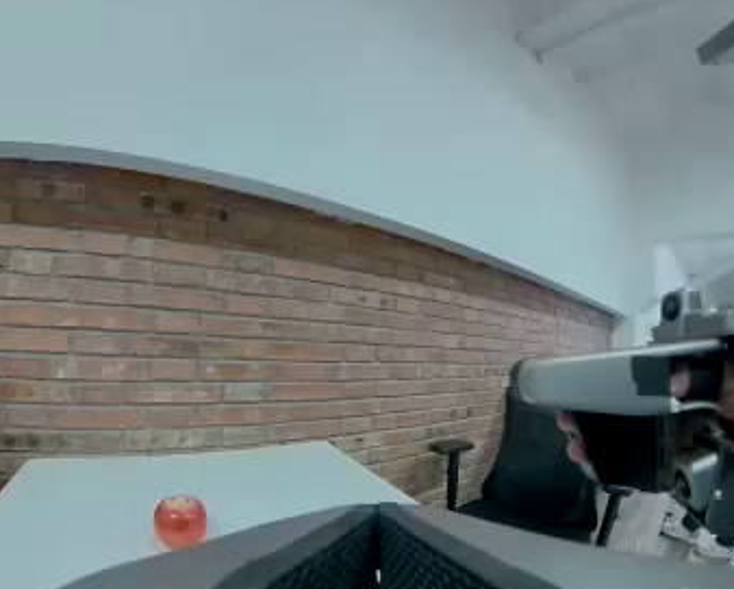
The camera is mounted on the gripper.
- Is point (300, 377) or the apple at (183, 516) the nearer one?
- The apple at (183, 516).
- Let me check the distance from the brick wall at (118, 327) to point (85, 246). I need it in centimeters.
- 19.9cm.
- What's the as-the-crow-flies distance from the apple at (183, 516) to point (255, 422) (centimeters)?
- 46.1cm.
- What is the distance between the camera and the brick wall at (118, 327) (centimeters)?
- 65.2cm.
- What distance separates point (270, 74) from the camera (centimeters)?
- 76.5cm.
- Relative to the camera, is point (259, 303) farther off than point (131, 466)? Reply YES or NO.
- YES.
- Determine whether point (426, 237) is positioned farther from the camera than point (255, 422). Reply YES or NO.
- YES.
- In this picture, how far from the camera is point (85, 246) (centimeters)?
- 62.6cm.
